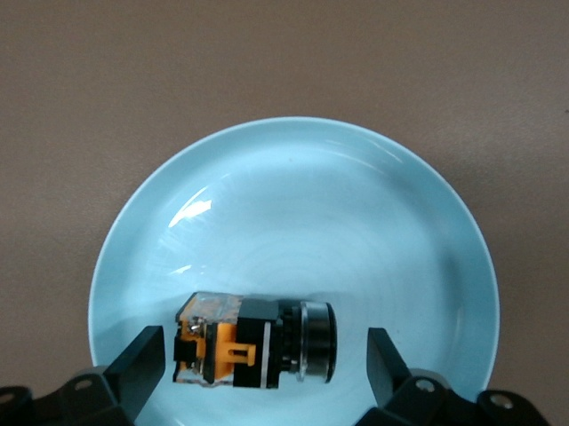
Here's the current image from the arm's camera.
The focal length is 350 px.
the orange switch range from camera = 139 millimetres.
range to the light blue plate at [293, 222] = 165 millimetres.
